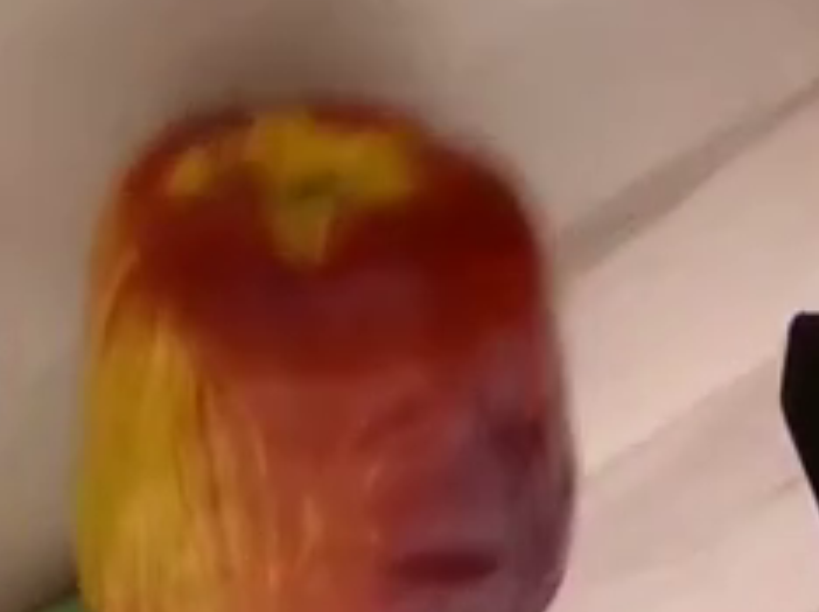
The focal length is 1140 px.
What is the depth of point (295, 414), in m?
0.13
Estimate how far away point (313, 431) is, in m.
0.13
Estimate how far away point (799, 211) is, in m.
0.20
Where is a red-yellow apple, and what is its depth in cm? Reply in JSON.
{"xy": [323, 428], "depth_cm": 12.7}
